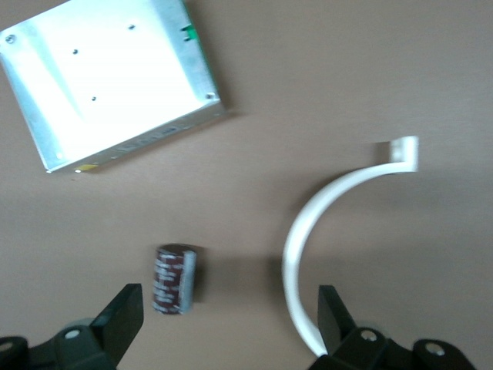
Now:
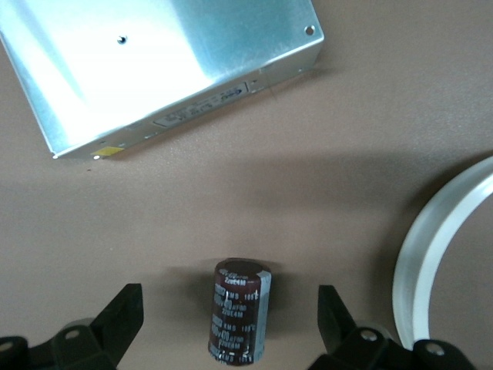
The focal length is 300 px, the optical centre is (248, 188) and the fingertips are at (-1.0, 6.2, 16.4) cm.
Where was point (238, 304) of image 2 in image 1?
[169, 271]
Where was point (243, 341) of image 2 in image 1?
[174, 298]
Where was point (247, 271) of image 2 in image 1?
[177, 250]
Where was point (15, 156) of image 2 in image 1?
[20, 170]
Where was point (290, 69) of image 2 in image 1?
[207, 115]
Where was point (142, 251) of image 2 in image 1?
[110, 238]
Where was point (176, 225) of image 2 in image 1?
[133, 220]
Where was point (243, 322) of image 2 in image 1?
[172, 284]
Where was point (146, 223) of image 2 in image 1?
[113, 218]
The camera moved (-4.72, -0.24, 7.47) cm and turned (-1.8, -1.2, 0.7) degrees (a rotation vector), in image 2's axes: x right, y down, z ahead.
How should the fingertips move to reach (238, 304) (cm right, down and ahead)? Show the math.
Same point in image 1: (169, 271)
Lens distortion: small
Without the rotation = (169, 271) rotated by (1.8, 1.2, -0.7) degrees = (177, 261)
Disparity in x = 177 - 238 = -61 px
Pixels from centre = 177 - 248 = -71 px
Depth = (focal length * move right - pixels from centre * move ahead) / disparity = (300 * (-4.72) - (-71) * 7.47) / (-61) = (-1416 - (-530.37)) / (-61) = -885.63 / (-61) = 14.5 cm
Right of the camera = (x - centre x) * depth / focal length = (238 - 248) * 14.5 / 300 = -0.5 cm
Down from the camera = (y - centre y) * depth / focal length = (304 - 188) * 14.5 / 300 = 5.6 cm
From the fingertips = (right, down, depth) - fingertips = (-0.5, 5.6, 14.5) - (-1.0, 6.2, 16.4) = (0.5, -0.6, -1.9) cm
Is that point where the fingertips would close? yes
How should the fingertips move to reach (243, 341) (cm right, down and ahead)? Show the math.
Same point in image 1: (174, 298)
Lens distortion: small
Without the rotation = (174, 298) rotated by (1.8, 1.2, -0.7) degrees = (183, 288)
Disparity in x = 183 - 243 = -60 px
Pixels from centre = 183 - 248 = -65 px
Depth = (focal length * move right - pixels from centre * move ahead) / disparity = (300 * (-4.72) - (-65) * 7.47) / (-60) = (-1416 - (-485.55)) / (-60) = -930.45 / (-60) = 15.5 cm
Right of the camera = (x - centre x) * depth / focal length = (243 - 248) * 15.5 / 300 = -0.3 cm
Down from the camera = (y - centre y) * depth / focal length = (341 - 188) * 15.5 / 300 = 7.9 cm
From the fingertips = (right, down, depth) - fingertips = (-0.3, 7.9, 15.5) - (-1.0, 6.2, 16.4) = (0.7, 1.7, -0.9) cm
Is that point where the fingertips would close? maybe
